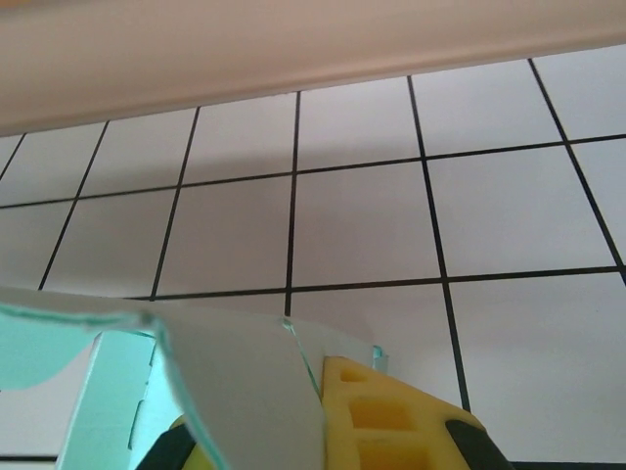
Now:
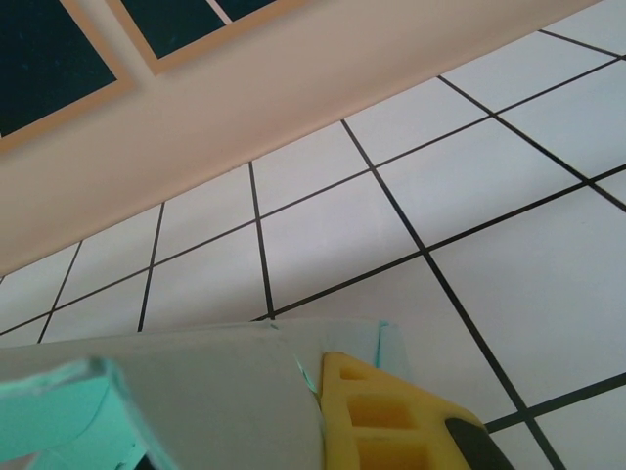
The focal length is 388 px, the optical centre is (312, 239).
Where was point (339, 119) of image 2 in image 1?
[407, 75]
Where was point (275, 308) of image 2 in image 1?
[293, 285]
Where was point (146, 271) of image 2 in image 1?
[173, 190]
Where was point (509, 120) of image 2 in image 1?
[578, 158]
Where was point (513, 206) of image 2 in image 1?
[542, 265]
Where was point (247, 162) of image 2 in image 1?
[296, 91]
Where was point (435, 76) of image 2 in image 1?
[526, 58]
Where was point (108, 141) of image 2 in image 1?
[150, 23]
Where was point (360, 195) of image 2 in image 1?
[402, 187]
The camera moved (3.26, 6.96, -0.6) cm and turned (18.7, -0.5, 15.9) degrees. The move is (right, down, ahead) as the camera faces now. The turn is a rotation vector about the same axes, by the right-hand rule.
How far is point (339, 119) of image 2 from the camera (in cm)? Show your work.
Same point in image 1: (407, 75)
Lens distortion: small
Without the rotation = (407, 75) rotated by (-18.7, 0.5, -15.9) degrees = (374, 191)
Shift in y = 191 - 119 = 72 px
Pixels from centre = 191 - 239 = -48 px
Depth = (focal length * move down - pixels from centre * move ahead) / shift = (388 * 6.96 - (-48) * (-0.6)) / 72 = (2700.48 - 28.8) / 72 = 2671.68 / 72 = 37.1 cm
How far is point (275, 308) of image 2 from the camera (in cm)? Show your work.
Same point in image 1: (293, 285)
Lens distortion: small
Without the rotation = (293, 285) rotated by (-18.7, 0.5, -15.9) degrees = (328, 425)
Shift in y = 425 - 308 = 117 px
Pixels from centre = 425 - 239 = 186 px
Depth = (focal length * move down - pixels from centre * move ahead) / shift = (388 * 6.96 - 186 * (-0.6)) / 117 = (2700.48 - (-111.6)) / 117 = 2812.08 / 117 = 24.0 cm
